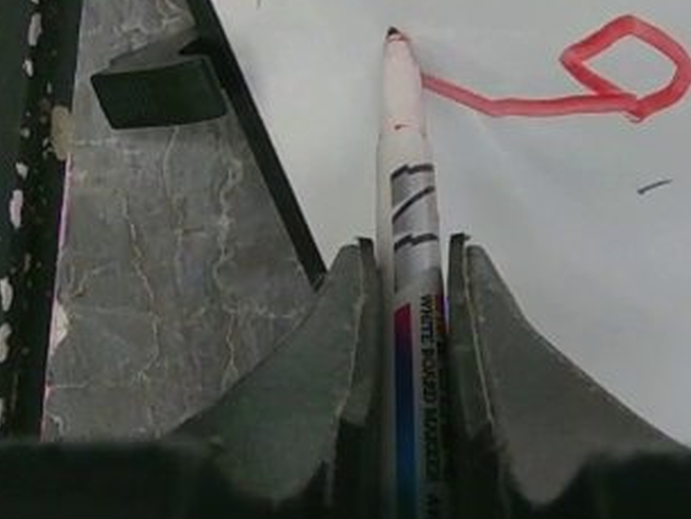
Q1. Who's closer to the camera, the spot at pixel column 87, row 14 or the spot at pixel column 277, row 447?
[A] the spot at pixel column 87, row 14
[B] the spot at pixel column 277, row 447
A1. B

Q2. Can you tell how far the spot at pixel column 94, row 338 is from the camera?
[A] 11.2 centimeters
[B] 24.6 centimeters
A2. B

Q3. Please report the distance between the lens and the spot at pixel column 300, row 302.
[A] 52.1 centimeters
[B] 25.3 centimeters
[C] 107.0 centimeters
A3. B

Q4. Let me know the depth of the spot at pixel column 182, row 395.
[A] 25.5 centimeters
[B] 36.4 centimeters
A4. A

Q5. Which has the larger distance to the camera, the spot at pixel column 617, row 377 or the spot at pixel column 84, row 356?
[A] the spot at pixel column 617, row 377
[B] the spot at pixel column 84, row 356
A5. B

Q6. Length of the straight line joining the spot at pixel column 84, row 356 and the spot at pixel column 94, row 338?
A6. 0.5 centimeters.

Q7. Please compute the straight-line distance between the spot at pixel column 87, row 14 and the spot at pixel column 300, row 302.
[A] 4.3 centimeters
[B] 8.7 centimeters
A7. B

